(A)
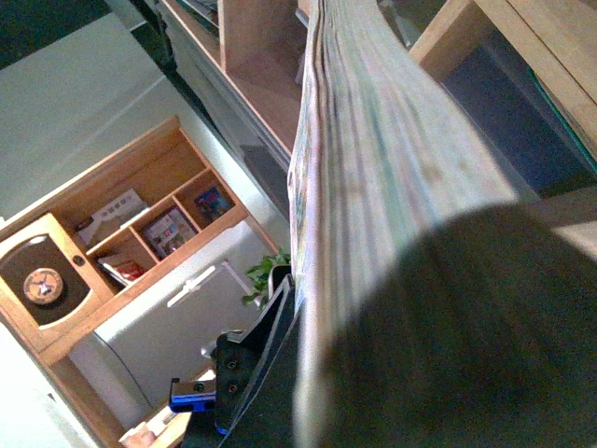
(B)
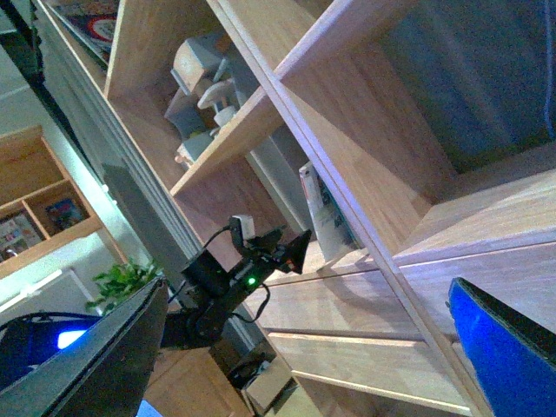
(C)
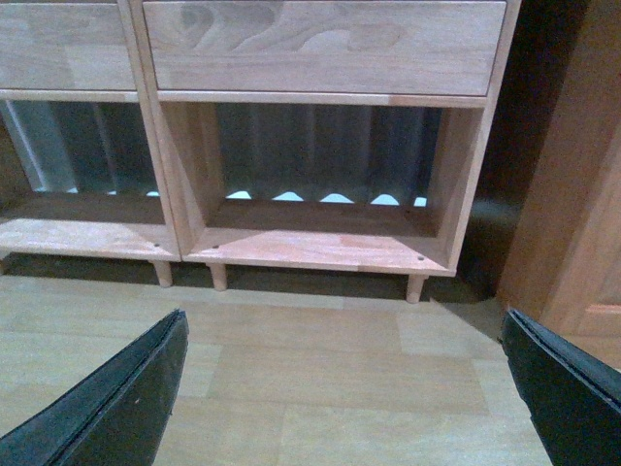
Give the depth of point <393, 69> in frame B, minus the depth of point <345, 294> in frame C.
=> -21 centimetres.
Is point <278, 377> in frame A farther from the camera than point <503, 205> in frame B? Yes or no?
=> No.
